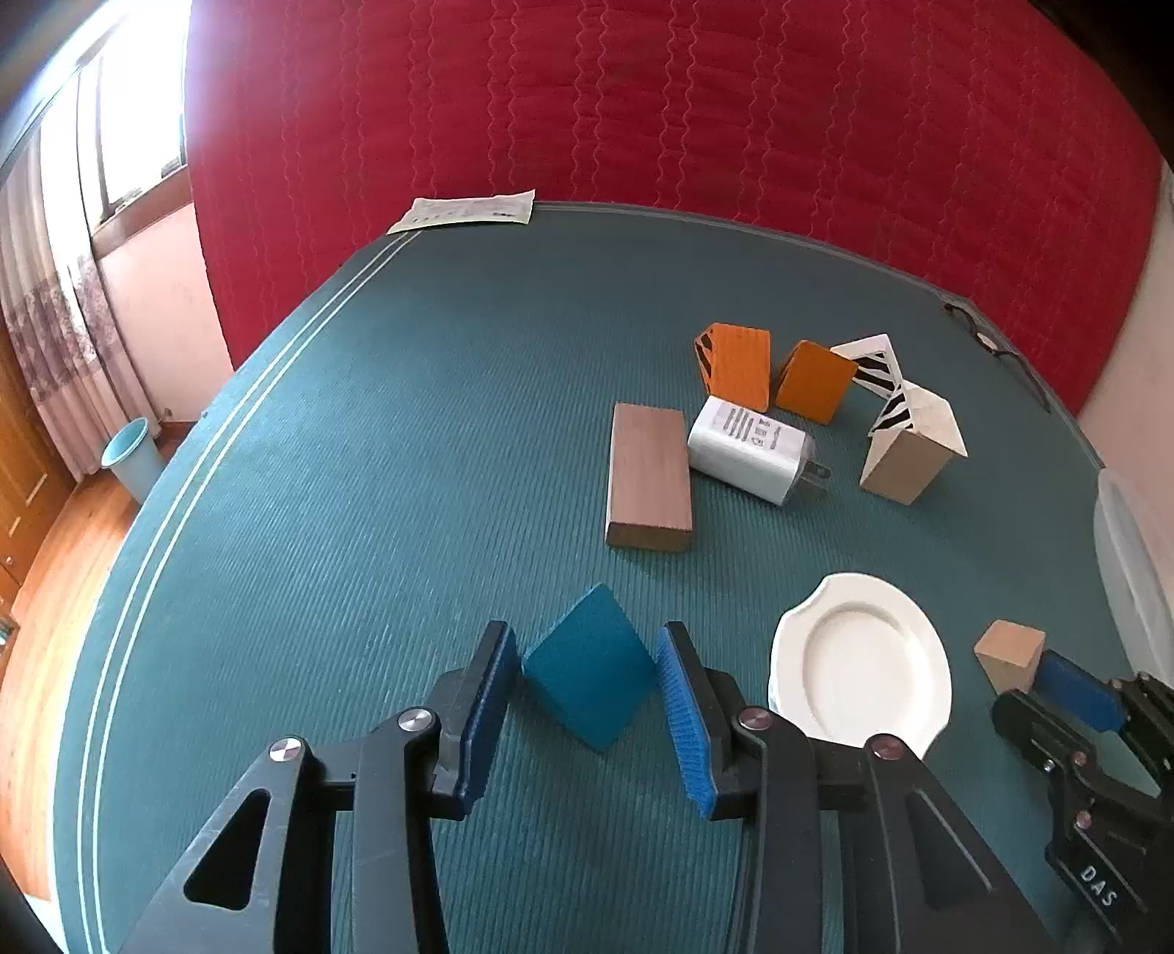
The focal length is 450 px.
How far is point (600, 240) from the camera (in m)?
0.335
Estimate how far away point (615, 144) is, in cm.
38.0
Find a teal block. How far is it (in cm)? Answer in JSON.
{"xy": [593, 671], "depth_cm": 11.0}
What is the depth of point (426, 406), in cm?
19.0
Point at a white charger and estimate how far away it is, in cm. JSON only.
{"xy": [760, 455], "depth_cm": 15.1}
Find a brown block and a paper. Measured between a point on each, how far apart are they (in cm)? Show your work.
Brown block: at (650, 505), depth ~ 14.3 cm
Paper: at (515, 207), depth ~ 38.0 cm
Difference across the image ~ 32.6 cm
Depth difference = 38.0 - 14.3 = 23.7 cm
Distance = sqrt(difference across the image**2 + depth difference**2) = sqrt(32.6**2 + 23.7**2) = 40.3 cm
